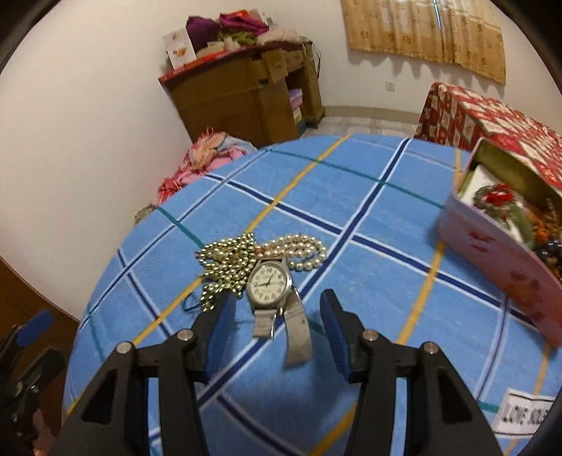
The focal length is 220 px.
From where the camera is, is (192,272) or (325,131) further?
(325,131)

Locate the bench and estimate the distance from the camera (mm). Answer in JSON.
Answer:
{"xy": [368, 281], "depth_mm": 141}

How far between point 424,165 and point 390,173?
0.171ft

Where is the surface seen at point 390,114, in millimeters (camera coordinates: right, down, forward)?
(1071, -1151, 1528)

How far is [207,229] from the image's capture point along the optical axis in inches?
8.20

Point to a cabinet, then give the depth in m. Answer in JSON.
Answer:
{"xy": [242, 95], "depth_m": 0.861}

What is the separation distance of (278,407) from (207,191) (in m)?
0.23

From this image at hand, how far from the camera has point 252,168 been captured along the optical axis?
0.26 meters

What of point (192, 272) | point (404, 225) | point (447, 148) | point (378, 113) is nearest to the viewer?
point (404, 225)

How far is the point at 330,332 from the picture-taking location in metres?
0.10

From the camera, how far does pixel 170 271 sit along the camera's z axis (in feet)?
0.61

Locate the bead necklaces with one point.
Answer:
(238, 257)

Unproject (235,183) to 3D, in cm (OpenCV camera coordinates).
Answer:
(-4.5, -6.6, 24.3)

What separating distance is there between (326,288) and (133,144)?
1173 mm

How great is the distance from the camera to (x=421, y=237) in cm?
14.9

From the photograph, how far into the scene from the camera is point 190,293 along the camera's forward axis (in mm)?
167

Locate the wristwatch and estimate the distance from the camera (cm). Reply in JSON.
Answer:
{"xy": [268, 282], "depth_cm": 15.1}

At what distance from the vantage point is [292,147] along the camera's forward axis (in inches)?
10.54

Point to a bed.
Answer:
[492,119]

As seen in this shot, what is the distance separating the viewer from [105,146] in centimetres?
71.4

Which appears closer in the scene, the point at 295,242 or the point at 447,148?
the point at 295,242

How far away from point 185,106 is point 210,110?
0.18 meters
